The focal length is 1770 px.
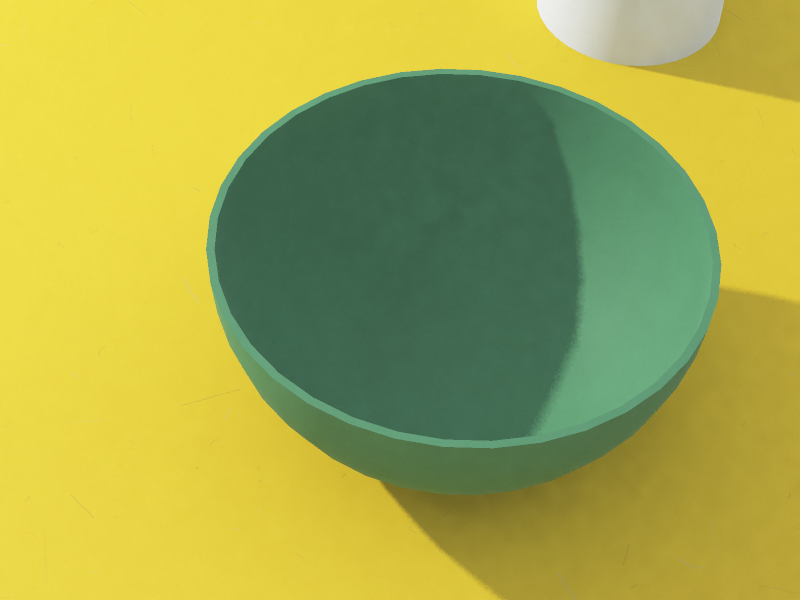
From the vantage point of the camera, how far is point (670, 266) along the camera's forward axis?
0.668 metres

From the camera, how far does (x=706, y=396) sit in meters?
0.690

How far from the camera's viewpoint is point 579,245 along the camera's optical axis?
2.310ft

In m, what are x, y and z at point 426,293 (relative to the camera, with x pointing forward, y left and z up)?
(0.713, -0.011, 0.003)

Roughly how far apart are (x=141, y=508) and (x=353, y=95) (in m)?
0.177

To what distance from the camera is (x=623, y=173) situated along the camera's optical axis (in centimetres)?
68.5

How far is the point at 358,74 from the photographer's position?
0.806 meters

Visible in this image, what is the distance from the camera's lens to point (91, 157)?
765mm

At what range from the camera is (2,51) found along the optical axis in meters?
0.808

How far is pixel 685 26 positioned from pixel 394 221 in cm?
18.6

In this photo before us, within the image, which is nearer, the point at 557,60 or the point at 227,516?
the point at 227,516

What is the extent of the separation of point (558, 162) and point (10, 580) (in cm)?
26.4

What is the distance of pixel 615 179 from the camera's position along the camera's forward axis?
68.9cm

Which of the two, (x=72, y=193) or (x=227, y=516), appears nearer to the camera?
(x=227, y=516)

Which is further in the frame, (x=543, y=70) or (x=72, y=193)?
(x=543, y=70)

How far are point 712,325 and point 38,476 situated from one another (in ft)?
0.895

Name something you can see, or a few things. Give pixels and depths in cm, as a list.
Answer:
- bowl [462,277]: 71.7 cm

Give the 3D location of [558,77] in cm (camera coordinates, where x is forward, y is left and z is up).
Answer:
(81.0, -7.3, 10.2)
